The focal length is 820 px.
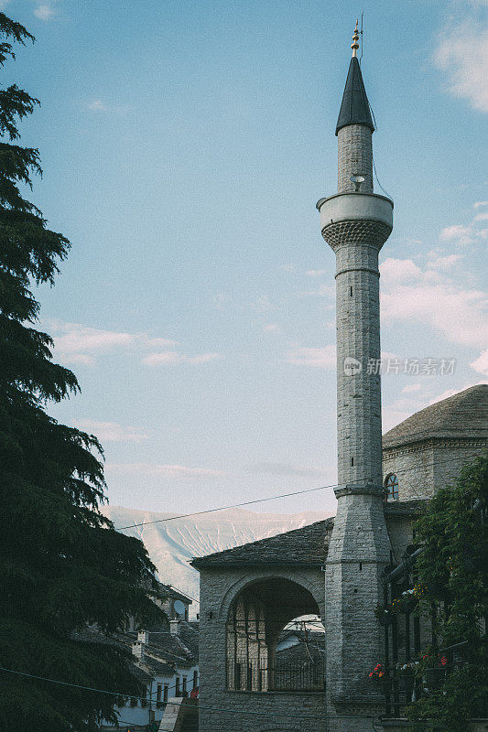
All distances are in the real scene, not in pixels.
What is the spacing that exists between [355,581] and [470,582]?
8.09 m

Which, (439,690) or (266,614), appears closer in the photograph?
(439,690)

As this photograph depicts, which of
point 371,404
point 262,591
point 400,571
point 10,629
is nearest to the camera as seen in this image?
point 10,629

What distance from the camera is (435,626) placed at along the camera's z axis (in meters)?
17.3

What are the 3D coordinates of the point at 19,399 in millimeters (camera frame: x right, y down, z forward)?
(-3984, 594, 14594)

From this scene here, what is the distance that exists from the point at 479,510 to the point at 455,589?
1.65 meters

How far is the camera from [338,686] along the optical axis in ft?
74.2

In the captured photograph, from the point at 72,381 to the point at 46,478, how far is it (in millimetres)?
1904

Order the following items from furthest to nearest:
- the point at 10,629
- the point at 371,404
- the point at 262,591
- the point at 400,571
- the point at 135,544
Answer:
the point at 262,591 → the point at 371,404 → the point at 400,571 → the point at 135,544 → the point at 10,629

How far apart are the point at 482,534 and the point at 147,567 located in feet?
20.8

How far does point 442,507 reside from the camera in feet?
57.4

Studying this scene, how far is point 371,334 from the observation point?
84.8ft

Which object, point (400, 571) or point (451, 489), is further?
point (400, 571)

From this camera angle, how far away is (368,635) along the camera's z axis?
2283cm

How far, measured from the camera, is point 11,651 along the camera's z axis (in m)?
12.2

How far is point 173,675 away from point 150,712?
2.22 metres

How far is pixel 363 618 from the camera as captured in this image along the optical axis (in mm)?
22969

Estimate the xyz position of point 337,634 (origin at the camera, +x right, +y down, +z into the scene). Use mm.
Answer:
(2628, 7563, 23125)

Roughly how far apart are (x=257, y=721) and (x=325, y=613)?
12.5 ft

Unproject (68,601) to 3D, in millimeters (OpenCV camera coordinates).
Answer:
(-2803, 3759, 13102)

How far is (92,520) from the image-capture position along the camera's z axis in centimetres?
1505

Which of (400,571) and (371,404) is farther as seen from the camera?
(371,404)

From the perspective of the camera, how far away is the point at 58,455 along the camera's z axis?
15125 mm
